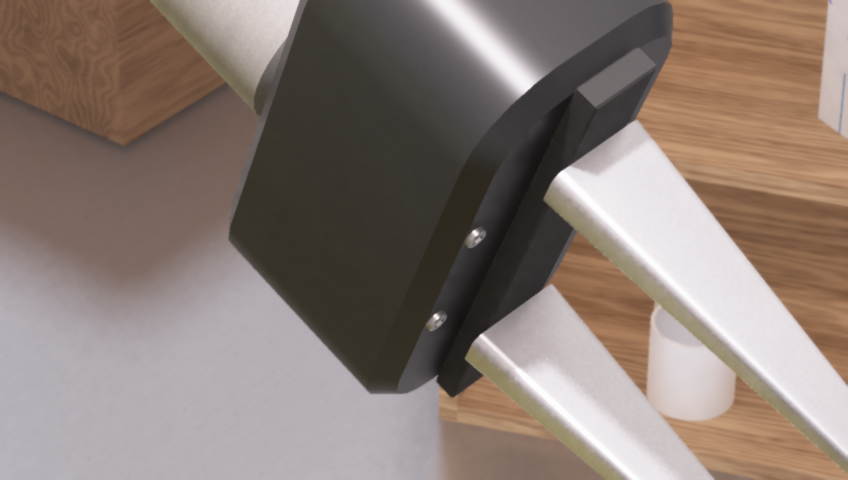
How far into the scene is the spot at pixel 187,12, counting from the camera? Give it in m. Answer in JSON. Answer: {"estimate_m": 0.66}
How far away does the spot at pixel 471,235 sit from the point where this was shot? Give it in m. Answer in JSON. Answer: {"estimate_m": 0.62}
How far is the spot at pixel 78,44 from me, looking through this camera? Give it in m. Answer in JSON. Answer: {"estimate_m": 2.93}
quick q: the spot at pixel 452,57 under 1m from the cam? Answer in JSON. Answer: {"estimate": true}
